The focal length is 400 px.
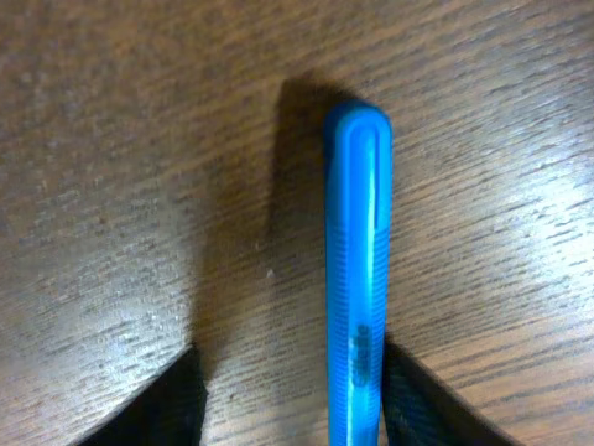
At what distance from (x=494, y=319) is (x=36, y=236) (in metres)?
0.101

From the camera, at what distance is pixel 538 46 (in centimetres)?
6.6

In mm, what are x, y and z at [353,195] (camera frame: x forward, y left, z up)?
(65, -9, 4)

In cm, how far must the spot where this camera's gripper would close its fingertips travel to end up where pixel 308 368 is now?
0.5

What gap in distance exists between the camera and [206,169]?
7.5 centimetres

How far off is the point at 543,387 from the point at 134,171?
0.111 m

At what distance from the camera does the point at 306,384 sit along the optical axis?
0.101 metres

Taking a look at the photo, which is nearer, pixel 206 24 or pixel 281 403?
pixel 206 24

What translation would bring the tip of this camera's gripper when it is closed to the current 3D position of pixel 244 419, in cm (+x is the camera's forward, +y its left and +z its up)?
(1.1, 1.3, -1.8)

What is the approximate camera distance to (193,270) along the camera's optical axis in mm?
85

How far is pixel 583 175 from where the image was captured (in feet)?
0.250

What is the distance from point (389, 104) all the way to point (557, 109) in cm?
3.0

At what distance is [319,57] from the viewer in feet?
0.217

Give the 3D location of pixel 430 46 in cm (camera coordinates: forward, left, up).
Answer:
(6.6, -2.2, 2.9)

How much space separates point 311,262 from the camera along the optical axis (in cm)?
8.4

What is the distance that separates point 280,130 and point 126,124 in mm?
27

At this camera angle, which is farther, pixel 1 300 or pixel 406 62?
pixel 1 300

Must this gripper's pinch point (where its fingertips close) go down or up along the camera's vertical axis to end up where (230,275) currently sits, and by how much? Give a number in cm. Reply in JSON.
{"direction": "up", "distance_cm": 2.3}

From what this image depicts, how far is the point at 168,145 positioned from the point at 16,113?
27mm

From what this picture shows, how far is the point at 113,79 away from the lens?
0.067m

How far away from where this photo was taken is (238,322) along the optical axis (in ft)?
0.298

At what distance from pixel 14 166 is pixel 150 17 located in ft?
0.125

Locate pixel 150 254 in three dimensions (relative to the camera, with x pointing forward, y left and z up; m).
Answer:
(0.083, 0.030, -0.007)

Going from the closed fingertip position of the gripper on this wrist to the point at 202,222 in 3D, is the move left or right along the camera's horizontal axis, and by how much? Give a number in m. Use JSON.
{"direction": "left", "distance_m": 0.018}

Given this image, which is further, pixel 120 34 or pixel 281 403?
pixel 281 403
